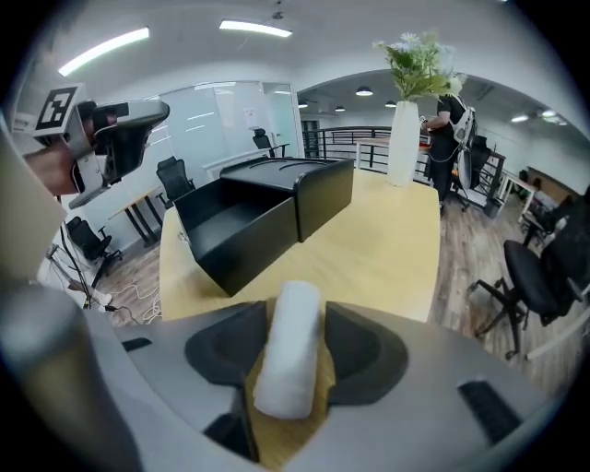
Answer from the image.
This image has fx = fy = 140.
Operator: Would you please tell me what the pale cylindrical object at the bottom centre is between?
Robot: The two dark gripper fingers
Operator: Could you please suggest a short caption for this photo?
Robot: Robot gripper at work in an office
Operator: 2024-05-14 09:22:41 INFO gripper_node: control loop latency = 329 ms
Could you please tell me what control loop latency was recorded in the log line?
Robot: The recorded control loop latency was 329 ms.
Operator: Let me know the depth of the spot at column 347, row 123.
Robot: 4.55 meters
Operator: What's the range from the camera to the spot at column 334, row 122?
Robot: 4.78 meters
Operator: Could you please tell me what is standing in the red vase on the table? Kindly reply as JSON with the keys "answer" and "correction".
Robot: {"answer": "Flowers with green foliage", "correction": "The vase is white, not red."}
